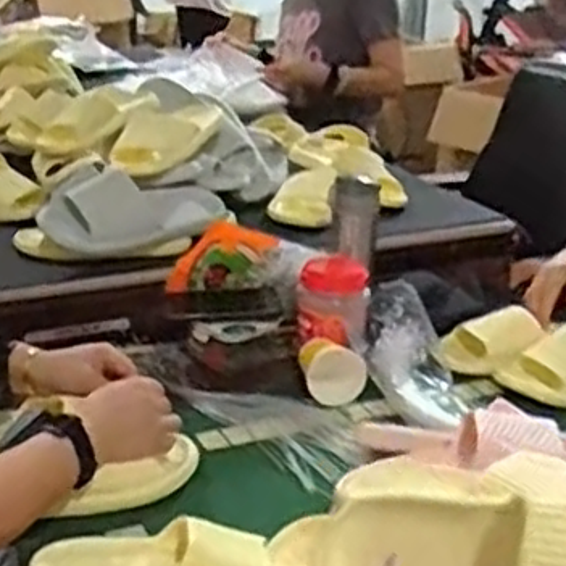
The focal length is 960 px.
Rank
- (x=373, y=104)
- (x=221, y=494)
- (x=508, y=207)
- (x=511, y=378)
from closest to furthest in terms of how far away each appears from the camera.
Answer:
(x=221, y=494) → (x=511, y=378) → (x=508, y=207) → (x=373, y=104)

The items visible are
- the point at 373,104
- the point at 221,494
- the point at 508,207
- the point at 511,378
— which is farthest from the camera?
the point at 373,104

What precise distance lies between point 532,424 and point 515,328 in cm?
36.8

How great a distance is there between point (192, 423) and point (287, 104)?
1.193 meters

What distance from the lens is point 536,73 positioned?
1.838 metres

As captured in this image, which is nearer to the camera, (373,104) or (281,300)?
(281,300)

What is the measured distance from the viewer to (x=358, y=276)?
1222 mm

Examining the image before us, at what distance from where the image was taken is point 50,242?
126.9 cm

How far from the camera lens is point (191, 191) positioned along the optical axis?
4.341 feet

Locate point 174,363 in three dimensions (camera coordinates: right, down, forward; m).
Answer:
(-0.141, 0.105, 1.245)

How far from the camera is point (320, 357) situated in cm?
114.6

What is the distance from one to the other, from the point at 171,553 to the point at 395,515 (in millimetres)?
305

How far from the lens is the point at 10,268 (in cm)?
128.4

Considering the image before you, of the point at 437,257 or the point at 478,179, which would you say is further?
the point at 478,179

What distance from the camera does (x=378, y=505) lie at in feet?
1.938

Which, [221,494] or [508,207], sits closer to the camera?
[221,494]

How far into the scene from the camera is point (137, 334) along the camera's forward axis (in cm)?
125.5

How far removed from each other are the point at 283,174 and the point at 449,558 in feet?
3.477

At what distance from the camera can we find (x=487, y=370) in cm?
119.8

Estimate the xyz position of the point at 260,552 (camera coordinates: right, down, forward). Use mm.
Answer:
(-19, 223, 798)

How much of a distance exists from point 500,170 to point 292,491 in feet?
3.591

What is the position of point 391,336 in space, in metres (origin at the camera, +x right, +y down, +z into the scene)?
(0.130, 0.065, 1.195)

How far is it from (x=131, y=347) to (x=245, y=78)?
3.356ft
